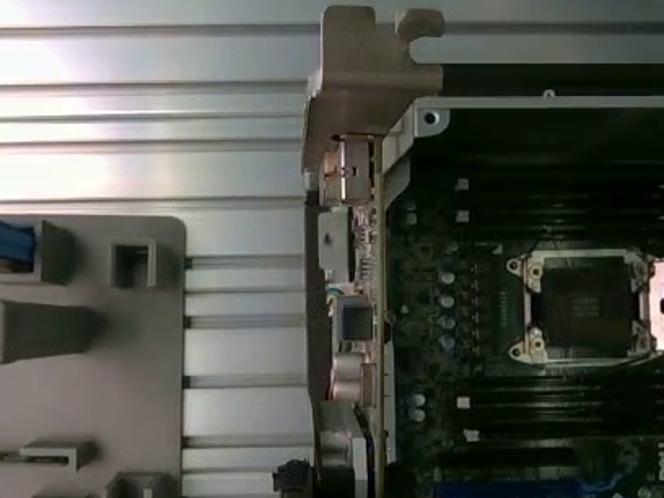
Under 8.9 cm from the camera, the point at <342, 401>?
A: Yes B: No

B: No

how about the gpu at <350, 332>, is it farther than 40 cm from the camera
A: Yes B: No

B: No

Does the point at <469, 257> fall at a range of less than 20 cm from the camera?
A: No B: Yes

A: No

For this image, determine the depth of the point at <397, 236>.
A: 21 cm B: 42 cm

B: 42 cm

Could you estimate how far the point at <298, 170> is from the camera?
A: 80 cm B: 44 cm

B: 44 cm

